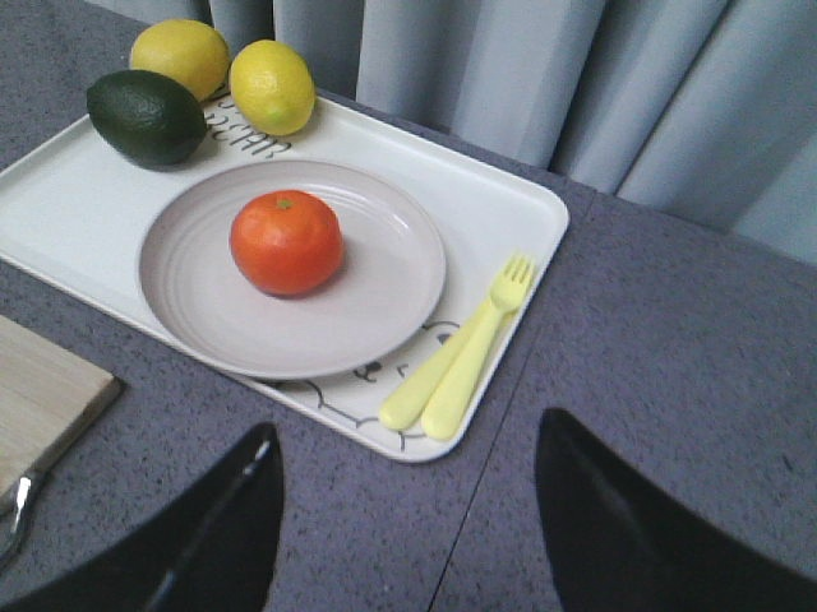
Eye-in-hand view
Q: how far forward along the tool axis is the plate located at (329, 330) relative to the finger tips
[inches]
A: 10.7 inches
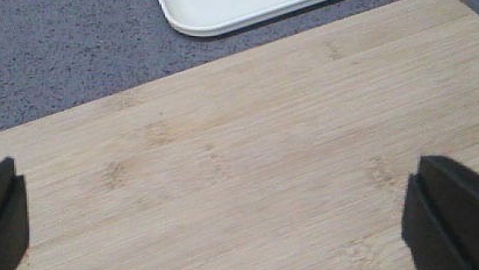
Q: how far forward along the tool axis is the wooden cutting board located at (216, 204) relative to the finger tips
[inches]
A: 6.0 inches
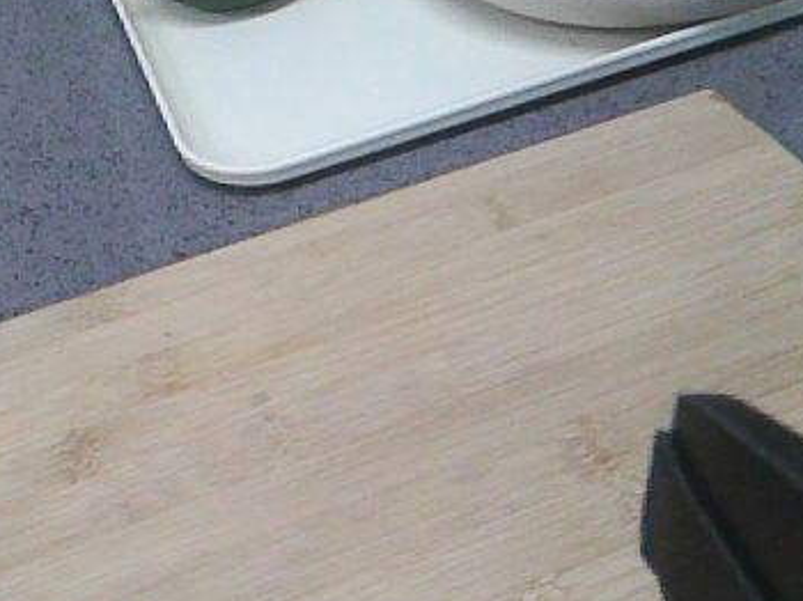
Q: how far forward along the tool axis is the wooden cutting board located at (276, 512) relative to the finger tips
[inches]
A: 6.1 inches
